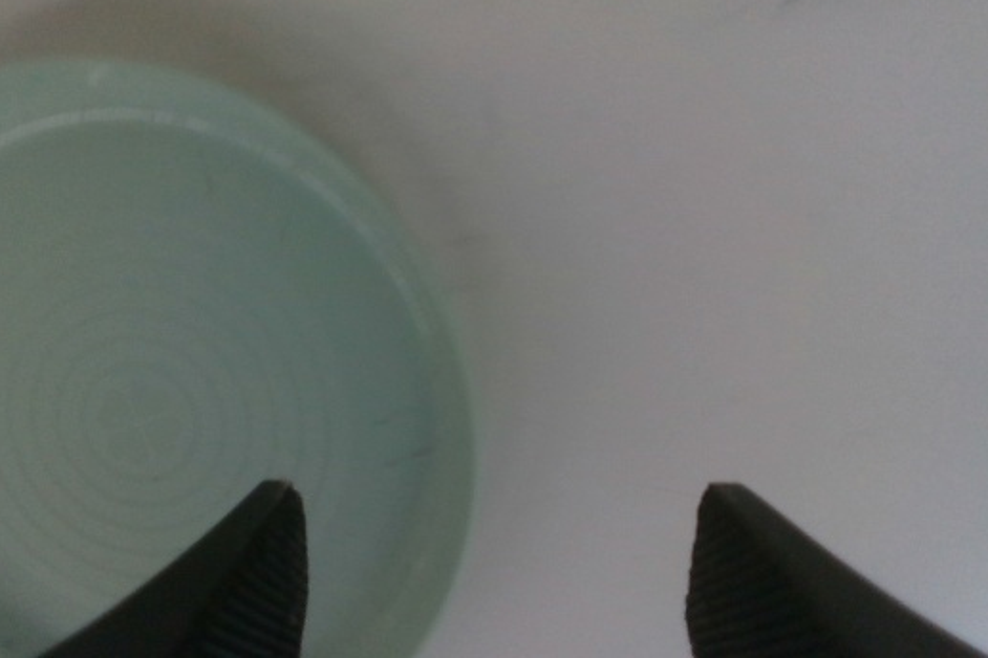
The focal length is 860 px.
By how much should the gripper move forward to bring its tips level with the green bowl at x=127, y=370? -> 0.11 m
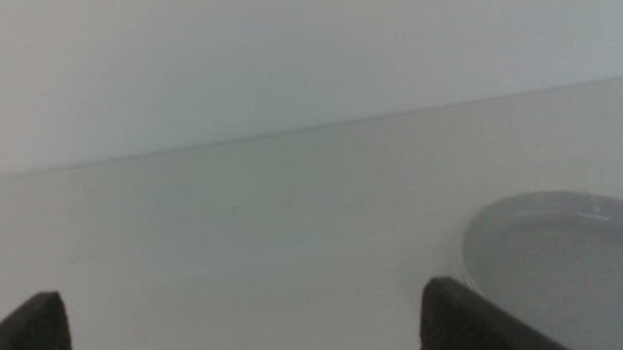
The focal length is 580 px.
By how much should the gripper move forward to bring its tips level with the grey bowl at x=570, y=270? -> 0.29 m
